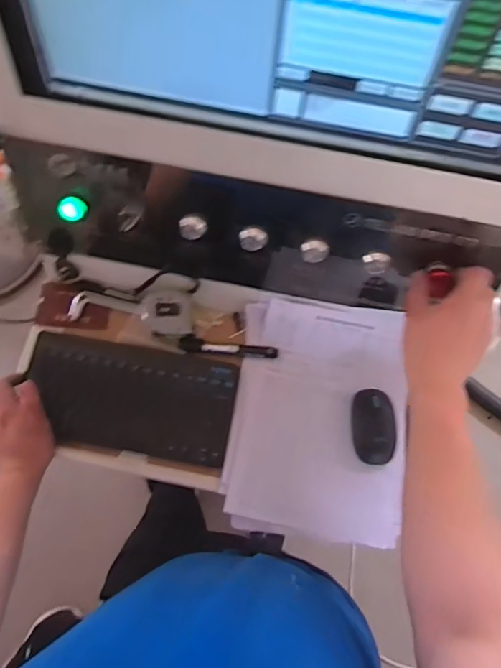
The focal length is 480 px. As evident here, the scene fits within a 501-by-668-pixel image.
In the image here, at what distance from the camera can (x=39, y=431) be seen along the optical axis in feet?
1.92

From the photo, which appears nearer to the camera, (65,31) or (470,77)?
(470,77)

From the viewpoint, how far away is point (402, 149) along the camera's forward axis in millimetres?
477

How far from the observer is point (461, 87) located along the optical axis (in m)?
0.41

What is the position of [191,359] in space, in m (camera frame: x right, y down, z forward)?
(-0.081, 0.035, 0.650)

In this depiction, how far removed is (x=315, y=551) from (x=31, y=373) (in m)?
1.10

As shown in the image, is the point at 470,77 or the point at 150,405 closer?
the point at 470,77

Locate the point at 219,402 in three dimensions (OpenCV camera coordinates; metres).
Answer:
(-0.042, 0.092, 0.638)

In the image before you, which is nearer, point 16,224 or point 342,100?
point 342,100

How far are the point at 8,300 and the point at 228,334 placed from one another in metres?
1.23

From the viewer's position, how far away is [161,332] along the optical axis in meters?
0.65

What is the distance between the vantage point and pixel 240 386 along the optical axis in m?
0.65

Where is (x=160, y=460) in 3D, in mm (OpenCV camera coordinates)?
(-118, 165, 624)

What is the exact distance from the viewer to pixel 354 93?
438mm

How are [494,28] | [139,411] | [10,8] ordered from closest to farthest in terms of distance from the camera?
[494,28] → [10,8] → [139,411]

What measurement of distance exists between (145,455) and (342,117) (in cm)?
47.0

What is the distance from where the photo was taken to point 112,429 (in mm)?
629

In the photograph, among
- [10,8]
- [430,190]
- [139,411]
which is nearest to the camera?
[10,8]

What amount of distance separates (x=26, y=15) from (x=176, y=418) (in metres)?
0.46

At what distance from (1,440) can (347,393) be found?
43.9 centimetres

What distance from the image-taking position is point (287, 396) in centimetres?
64.6

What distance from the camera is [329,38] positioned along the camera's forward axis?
0.41 meters

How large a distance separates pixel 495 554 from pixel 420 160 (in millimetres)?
372
